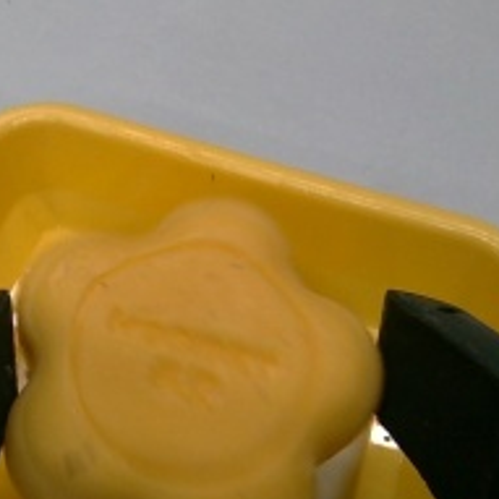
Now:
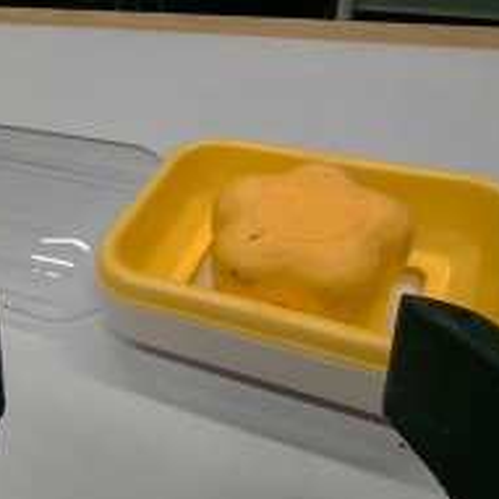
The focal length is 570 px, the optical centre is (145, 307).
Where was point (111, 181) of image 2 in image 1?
out of view
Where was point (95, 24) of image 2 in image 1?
out of view
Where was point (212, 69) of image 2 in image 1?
out of view
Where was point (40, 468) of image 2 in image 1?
out of view
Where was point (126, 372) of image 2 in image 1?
out of view
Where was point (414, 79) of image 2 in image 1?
out of view
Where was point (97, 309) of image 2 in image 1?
out of view
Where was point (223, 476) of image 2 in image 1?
out of view
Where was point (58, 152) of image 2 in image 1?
out of view
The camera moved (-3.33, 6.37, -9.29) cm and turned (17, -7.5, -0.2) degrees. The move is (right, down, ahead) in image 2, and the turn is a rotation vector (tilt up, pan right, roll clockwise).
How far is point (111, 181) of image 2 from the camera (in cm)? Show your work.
In image 1: out of view, so can't triangulate
Estimated depth ≈ 28.1 cm
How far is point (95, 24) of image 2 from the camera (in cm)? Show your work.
In image 1: out of view, so can't triangulate
Estimated depth ≈ 45.0 cm
